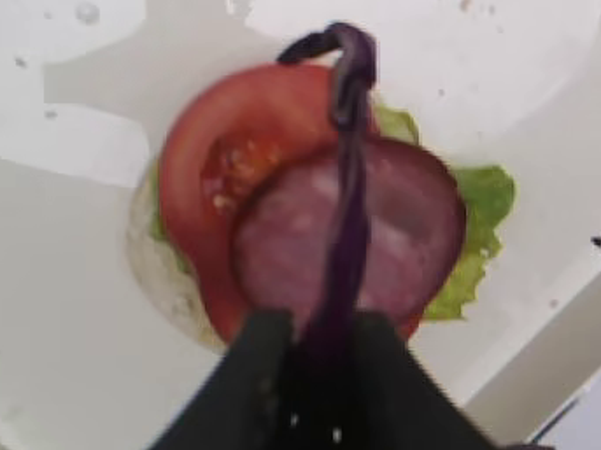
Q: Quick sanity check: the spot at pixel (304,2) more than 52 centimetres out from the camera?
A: No.
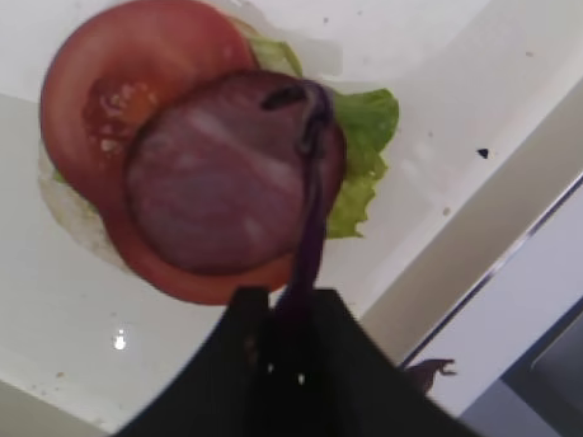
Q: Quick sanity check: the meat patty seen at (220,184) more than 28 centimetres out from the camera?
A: No.
